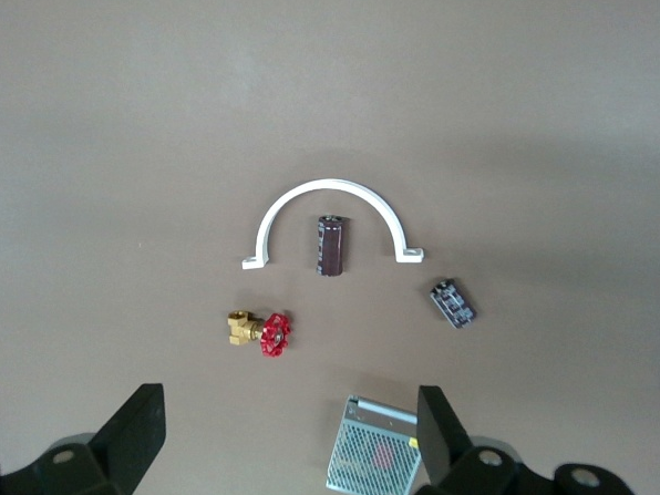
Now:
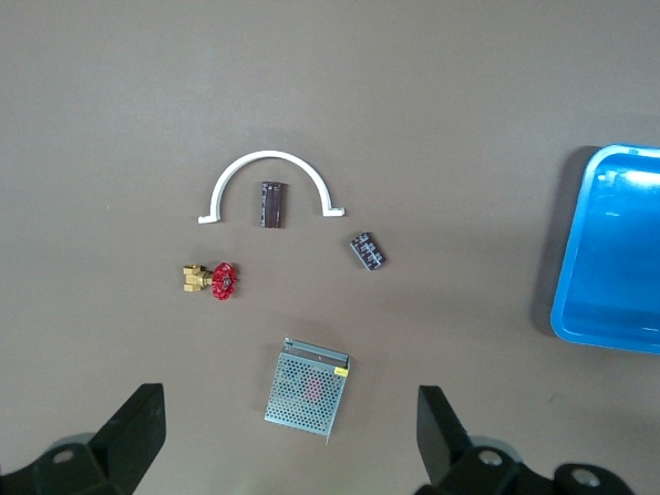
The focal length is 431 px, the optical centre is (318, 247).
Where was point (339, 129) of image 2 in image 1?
[417, 147]
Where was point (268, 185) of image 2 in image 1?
[326, 225]
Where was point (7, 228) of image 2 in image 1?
[35, 267]
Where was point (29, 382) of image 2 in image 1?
[75, 424]
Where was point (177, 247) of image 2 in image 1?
[220, 291]
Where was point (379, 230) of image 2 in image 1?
[467, 276]
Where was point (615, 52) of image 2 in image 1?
out of view
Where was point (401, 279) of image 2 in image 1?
[495, 334]
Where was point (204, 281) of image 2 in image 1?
[252, 334]
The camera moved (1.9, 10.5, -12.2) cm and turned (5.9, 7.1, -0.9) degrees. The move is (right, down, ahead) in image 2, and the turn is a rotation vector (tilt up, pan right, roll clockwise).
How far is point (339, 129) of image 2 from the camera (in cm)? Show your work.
In image 1: (417, 147)
Lens distortion: small
Without the rotation = (417, 147) rotated by (-5.9, -7.1, 0.9) degrees = (362, 196)
Shift in y = 196 - 129 = 67 px
Pixels from centre = 196 - 247 = -51 px
Depth = (focal length × move down - pixels from centre × move ahead) / shift = (431 × 10.5 - (-51) × (-12.2)) / 67 = (4525.5 - 622.2) / 67 = 3903.3 / 67 = 58.3 cm
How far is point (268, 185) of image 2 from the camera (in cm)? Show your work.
In image 1: (326, 225)
Lens distortion: small
Without the rotation = (326, 225) rotated by (-5.9, -7.1, 0.9) degrees = (272, 269)
Shift in y = 269 - 185 = 84 px
Pixels from centre = 269 - 247 = 22 px
Depth = (focal length × move down - pixels from centre × move ahead) / shift = (431 × 10.5 - 22 × (-12.2)) / 84 = (4525.5 - (-268.4)) / 84 = 4793.9 / 84 = 57.1 cm
